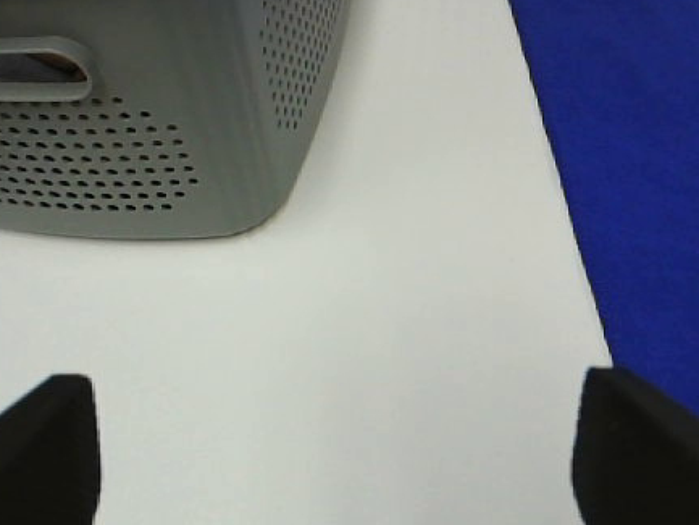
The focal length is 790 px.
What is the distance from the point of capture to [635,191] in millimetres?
459

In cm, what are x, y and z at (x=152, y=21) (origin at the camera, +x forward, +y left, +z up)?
(33.4, 8.4, 10.3)

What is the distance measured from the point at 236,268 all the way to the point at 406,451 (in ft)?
0.477

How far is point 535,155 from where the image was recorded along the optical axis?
0.487 m

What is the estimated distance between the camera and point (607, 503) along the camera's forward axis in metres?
0.112

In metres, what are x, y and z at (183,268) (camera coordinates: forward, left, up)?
(0.461, 0.096, -0.004)

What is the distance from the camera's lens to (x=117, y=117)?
15.02 inches

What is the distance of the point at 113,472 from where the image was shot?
39.1 centimetres

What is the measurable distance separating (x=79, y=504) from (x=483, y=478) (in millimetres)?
284

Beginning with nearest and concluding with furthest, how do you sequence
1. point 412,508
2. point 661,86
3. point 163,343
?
point 412,508, point 163,343, point 661,86

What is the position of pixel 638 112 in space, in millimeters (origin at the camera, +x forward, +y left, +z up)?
(496, -179, 93)

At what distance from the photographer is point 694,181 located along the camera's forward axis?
45.9 centimetres

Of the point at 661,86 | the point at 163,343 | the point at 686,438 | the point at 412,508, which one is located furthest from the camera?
the point at 661,86

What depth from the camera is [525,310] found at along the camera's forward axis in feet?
1.384

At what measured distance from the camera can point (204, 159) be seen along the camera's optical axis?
409 mm

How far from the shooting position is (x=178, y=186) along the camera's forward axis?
427 millimetres

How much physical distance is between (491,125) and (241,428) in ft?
0.811

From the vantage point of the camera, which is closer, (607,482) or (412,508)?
(607,482)

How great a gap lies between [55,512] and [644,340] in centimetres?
35.2

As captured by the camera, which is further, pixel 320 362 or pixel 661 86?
pixel 661 86

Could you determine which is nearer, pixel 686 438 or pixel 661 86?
pixel 686 438

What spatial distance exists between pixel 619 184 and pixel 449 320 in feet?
0.440

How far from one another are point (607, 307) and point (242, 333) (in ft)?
0.629
